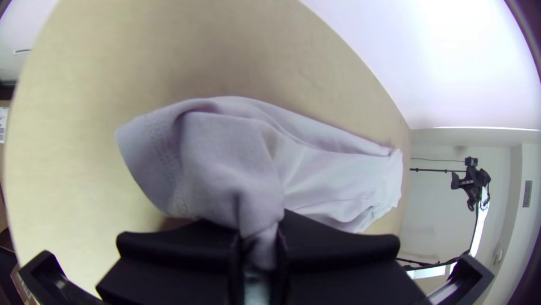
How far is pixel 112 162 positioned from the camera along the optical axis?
0.344 feet

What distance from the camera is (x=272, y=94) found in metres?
0.191

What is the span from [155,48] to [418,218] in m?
2.274

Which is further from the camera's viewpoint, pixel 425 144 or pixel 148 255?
pixel 425 144

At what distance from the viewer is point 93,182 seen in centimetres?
9.6

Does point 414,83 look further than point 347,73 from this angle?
Yes

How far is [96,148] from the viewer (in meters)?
0.097

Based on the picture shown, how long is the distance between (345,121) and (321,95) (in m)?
0.074

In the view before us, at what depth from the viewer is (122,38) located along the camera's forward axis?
0.100m

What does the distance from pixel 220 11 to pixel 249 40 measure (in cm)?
4.3

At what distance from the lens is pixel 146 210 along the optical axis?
12.0 cm

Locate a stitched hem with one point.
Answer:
(160, 169)

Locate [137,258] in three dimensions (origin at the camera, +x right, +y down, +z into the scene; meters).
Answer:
(-0.032, 0.027, 0.039)

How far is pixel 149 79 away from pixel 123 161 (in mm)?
61

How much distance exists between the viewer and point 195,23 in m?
0.135

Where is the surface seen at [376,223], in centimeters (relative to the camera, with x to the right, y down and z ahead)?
(31.1, 18.2, 42.2)

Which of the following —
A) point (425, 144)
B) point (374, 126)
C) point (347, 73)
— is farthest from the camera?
point (425, 144)

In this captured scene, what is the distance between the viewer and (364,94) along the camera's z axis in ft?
1.154
